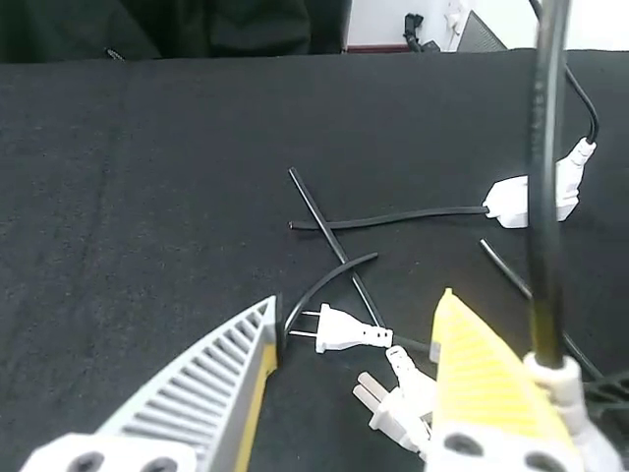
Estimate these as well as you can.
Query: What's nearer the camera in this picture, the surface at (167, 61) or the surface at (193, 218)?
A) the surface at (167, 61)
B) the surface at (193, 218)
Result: B)
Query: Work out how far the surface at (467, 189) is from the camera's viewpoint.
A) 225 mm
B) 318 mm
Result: B)
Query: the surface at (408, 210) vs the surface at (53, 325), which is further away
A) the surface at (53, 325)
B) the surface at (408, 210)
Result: B)
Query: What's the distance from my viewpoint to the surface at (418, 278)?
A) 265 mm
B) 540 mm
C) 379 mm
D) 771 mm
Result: A)
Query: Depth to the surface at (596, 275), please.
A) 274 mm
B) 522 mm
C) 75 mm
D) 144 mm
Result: A)
